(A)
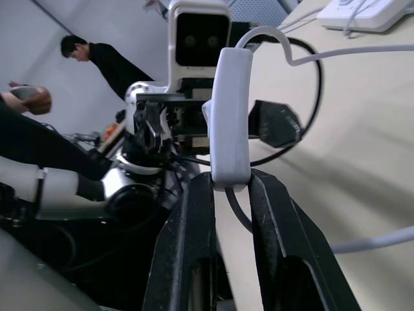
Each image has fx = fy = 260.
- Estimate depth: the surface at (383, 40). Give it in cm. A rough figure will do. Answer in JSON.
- {"value_cm": 33}
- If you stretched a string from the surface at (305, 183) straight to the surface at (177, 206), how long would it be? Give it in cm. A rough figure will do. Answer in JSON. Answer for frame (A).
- {"value_cm": 23}
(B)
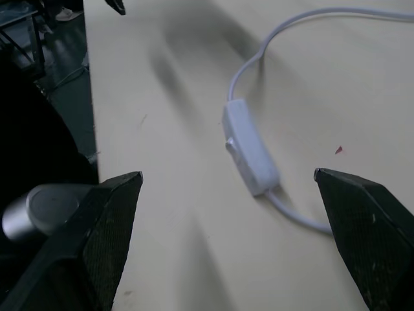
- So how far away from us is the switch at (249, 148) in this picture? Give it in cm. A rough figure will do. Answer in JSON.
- {"value_cm": 15}
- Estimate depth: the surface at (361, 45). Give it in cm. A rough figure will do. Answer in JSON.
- {"value_cm": 22}
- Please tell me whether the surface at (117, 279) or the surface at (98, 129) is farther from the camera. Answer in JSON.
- {"value": "surface at (98, 129)"}
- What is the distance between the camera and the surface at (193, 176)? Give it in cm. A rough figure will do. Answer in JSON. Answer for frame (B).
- {"value_cm": 18}
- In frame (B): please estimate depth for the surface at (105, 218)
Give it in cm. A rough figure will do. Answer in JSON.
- {"value_cm": 7}
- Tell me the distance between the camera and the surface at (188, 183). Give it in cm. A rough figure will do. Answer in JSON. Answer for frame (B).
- {"value_cm": 18}
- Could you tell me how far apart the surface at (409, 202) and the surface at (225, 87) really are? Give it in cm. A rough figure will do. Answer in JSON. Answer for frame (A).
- {"value_cm": 18}
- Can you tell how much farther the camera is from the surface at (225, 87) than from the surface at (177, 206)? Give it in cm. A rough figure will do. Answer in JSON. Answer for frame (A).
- {"value_cm": 2}
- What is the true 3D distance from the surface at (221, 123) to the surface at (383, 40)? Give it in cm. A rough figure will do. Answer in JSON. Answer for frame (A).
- {"value_cm": 36}
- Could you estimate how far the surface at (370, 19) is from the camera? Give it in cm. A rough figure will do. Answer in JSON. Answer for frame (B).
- {"value_cm": 24}
